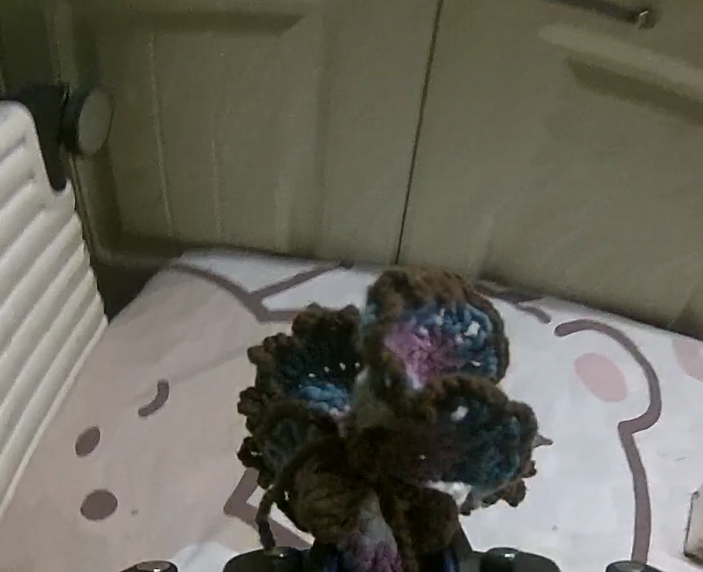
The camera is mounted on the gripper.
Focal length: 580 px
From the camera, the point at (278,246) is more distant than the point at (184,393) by 4.8 inches.
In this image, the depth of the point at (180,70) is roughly 15.5 inches.
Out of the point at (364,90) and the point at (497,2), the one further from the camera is the point at (364,90).
